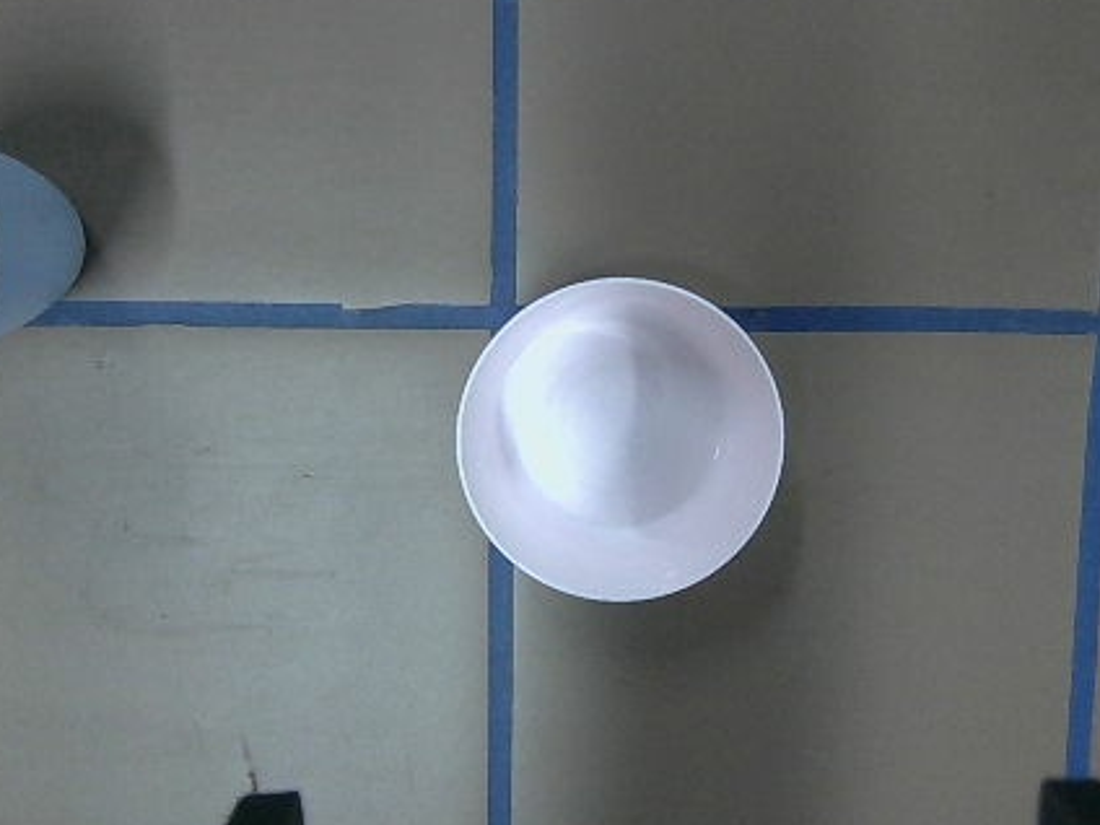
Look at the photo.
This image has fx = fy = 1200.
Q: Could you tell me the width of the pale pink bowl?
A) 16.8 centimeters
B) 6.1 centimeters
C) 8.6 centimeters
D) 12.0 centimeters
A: D
